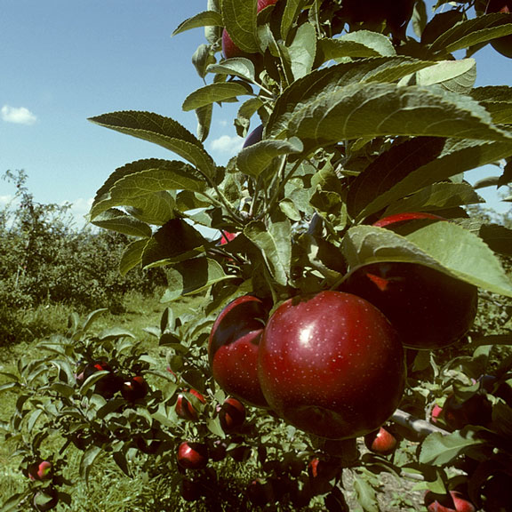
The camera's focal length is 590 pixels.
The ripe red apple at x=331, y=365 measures 3.2 inches across.
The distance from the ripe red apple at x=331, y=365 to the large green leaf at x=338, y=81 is 5.7 inches.
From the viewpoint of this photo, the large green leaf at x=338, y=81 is 11.6 inches away.
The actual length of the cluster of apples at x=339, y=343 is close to 5.7 inches.
